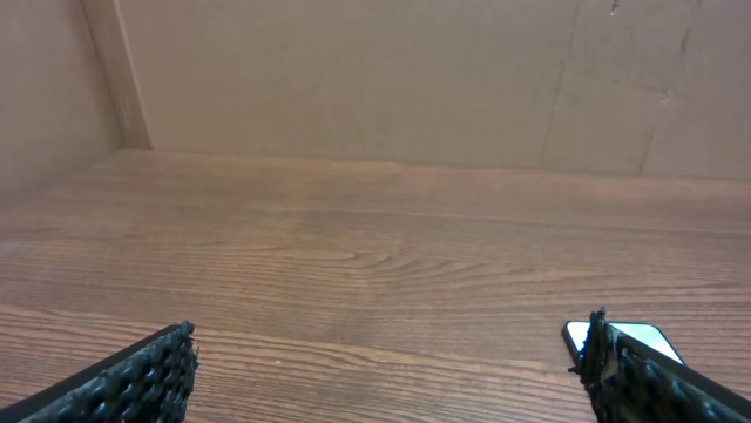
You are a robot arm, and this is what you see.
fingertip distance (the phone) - 30 cm
